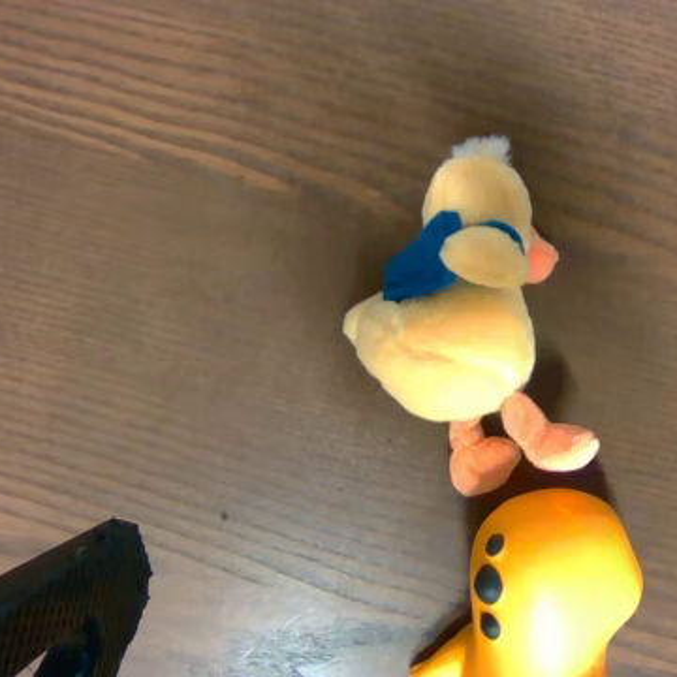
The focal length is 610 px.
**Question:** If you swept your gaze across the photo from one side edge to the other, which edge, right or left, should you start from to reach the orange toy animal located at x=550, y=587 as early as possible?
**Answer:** Right.

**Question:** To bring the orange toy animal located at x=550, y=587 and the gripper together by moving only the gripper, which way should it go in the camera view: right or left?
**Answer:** Right.

